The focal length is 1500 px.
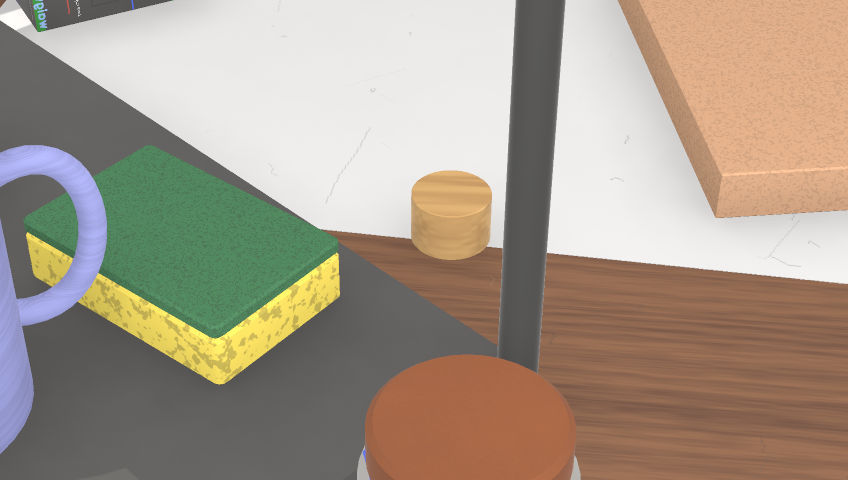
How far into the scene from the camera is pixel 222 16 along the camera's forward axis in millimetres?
791

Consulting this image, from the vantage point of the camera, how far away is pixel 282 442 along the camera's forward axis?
1.702 feet

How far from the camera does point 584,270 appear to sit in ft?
2.045

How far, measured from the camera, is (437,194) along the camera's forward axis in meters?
0.626

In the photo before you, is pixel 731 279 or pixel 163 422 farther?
pixel 731 279

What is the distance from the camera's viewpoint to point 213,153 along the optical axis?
0.689 m

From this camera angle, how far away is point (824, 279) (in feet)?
2.032

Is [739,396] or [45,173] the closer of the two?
[45,173]

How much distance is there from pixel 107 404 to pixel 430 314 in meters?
0.126

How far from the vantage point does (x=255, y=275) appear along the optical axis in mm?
546

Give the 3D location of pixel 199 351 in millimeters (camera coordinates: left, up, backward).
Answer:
(80, -40, -535)

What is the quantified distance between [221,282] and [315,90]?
21.1 cm

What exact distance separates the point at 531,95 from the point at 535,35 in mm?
22

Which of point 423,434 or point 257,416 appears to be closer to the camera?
point 423,434

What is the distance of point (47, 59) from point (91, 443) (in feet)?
0.874

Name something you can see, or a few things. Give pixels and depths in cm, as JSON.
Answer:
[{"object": "cylinder", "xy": [451, 214], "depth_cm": 61.5}]

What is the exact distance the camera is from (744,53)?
2.357 ft

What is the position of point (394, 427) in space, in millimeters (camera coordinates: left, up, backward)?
(8, -49, -391)
